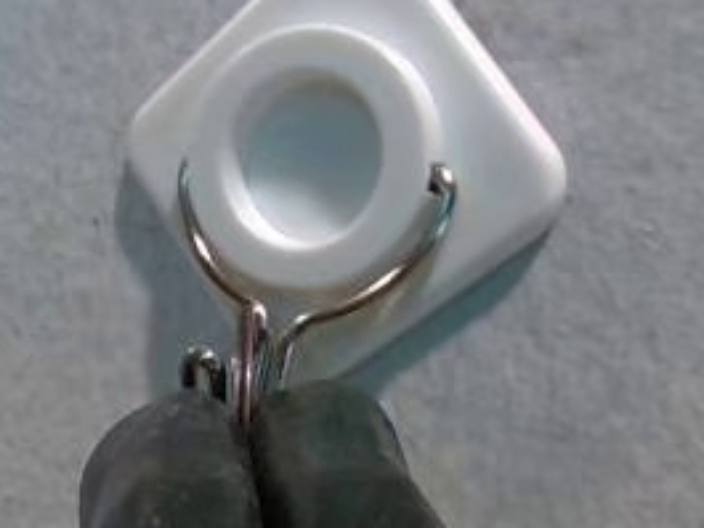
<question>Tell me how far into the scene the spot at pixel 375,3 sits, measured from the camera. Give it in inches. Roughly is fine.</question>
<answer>5 in.</answer>
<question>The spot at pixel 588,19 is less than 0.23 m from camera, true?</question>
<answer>Yes.</answer>
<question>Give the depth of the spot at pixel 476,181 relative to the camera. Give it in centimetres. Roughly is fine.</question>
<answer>12 cm.</answer>
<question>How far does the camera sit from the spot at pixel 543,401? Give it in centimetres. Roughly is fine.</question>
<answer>12 cm.</answer>
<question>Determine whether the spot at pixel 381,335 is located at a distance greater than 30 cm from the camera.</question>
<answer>No.</answer>
